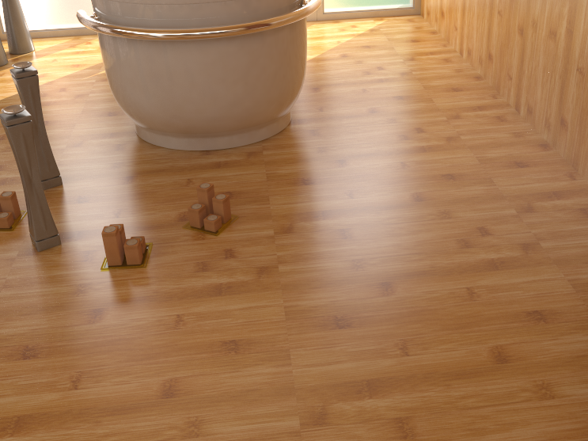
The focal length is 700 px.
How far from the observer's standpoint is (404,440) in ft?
5.17

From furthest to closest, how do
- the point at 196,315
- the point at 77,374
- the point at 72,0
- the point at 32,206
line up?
the point at 72,0
the point at 32,206
the point at 196,315
the point at 77,374

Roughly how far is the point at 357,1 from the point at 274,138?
78.7 inches

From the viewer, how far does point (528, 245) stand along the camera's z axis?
7.27 ft

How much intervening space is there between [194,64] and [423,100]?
4.02ft

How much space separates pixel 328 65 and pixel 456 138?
44.3 inches

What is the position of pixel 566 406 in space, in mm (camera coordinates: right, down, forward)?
(632, 431, 1641)

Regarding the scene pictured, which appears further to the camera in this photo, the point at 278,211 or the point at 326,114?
the point at 326,114

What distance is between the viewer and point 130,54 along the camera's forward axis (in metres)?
2.61

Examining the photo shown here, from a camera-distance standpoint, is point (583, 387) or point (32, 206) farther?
point (32, 206)

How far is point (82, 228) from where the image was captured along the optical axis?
7.93 ft

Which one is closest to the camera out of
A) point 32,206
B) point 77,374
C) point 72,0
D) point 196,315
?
point 77,374

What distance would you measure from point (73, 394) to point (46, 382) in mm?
93

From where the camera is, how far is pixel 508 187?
2546 millimetres

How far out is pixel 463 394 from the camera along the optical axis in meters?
1.69

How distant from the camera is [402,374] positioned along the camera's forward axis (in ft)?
5.75

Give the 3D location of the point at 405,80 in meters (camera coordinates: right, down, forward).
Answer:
(0.57, -0.72, 3.55)

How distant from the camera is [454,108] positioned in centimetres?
320

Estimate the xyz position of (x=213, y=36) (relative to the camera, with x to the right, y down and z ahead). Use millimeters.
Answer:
(-283, -647, 2439)

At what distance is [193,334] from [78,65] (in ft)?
8.35

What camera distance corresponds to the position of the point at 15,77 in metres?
2.44

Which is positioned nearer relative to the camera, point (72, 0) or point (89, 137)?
point (89, 137)

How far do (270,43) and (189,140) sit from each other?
549mm
